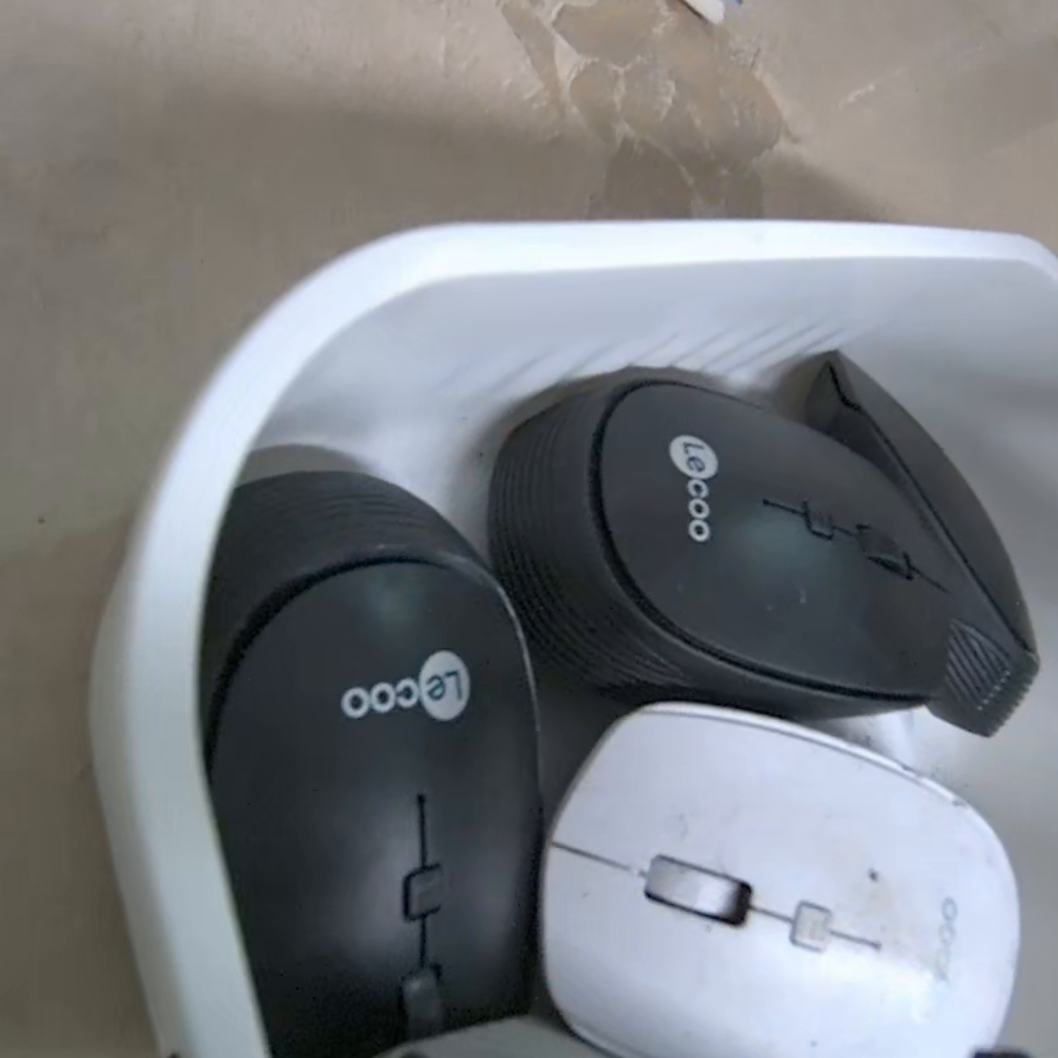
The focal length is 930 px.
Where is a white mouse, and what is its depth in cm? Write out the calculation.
Position in the image: (777, 896)
Endpoints: (545, 857), (1014, 974)
Size in the image = sqrt((1014 - 545)^2 + (974 - 857)^2) = 483 px
Physical size ≈ 7.2 cm
Depth = focal length * physical size / size in the image = 930 * 7.2 / 483 = 13.9 cm
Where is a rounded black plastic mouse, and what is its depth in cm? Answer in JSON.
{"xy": [712, 560], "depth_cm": 14.9}
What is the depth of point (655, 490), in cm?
14.7
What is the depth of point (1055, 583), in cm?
22.5
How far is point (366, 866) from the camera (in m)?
0.113
